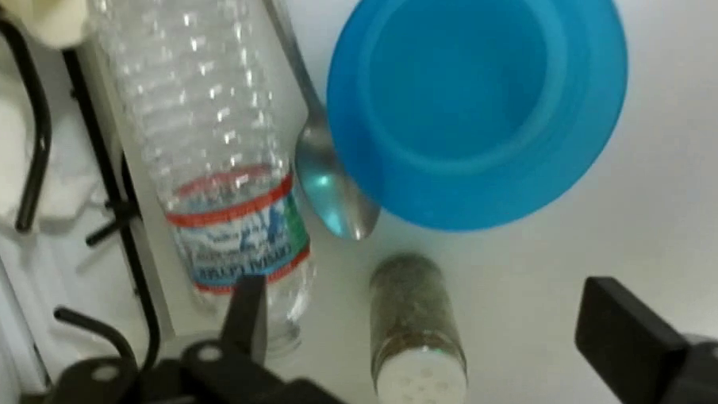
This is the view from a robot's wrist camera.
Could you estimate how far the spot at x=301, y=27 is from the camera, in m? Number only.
0.281
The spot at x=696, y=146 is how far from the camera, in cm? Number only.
30.9
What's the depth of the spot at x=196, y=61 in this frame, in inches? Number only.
9.6
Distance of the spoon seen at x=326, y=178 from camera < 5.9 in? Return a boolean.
False
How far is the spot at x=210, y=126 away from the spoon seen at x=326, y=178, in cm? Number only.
6.2
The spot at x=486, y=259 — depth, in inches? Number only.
13.0
